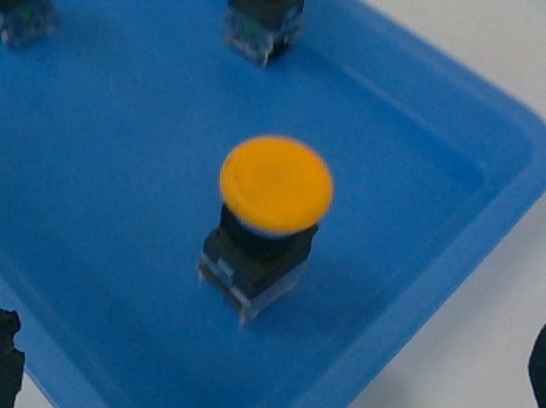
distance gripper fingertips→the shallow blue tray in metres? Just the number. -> 0.216
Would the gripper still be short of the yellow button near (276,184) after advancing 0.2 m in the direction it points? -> no
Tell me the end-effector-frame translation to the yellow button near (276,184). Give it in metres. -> 0.008 to the right, 0.026 down, 0.103 forward
